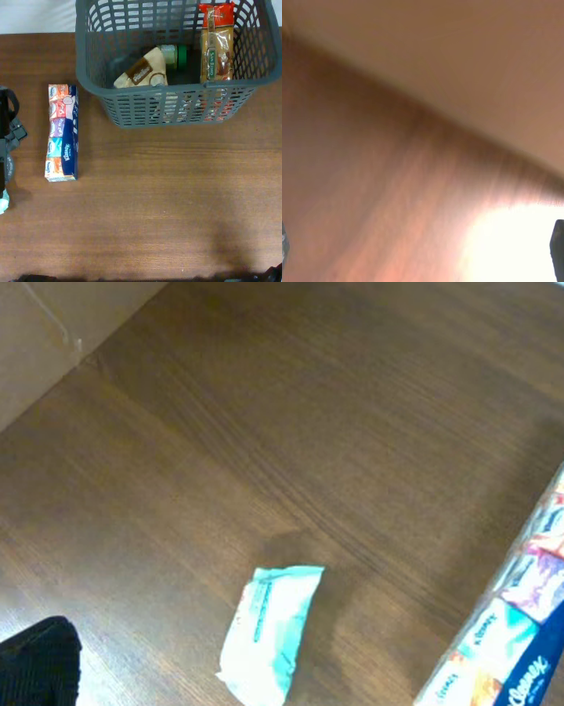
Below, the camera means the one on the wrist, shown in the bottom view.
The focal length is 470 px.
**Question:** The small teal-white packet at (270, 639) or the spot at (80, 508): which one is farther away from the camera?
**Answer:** the spot at (80, 508)

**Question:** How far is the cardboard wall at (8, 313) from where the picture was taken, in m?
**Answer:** 0.508 meters

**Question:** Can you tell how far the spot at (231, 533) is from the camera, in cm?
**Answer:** 48.3 centimeters

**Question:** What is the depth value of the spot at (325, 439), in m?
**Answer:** 0.501 meters

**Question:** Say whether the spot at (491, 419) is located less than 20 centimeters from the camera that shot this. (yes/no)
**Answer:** no

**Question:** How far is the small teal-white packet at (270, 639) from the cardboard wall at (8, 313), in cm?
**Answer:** 41.9 centimeters

